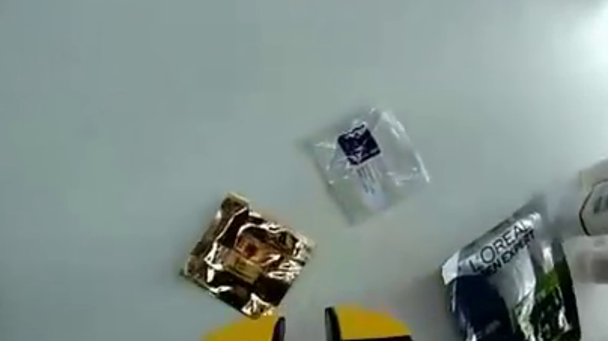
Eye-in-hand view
With the camera looking straight north, which compass direction, east or west, leads from the gold foil sachet at column 249, row 256 toward the dark green packet at column 513, row 307?
east
If the image were flipped vertically, which would be further left, the dark green packet at column 513, row 307 or the gold foil sachet at column 249, row 256?
the gold foil sachet
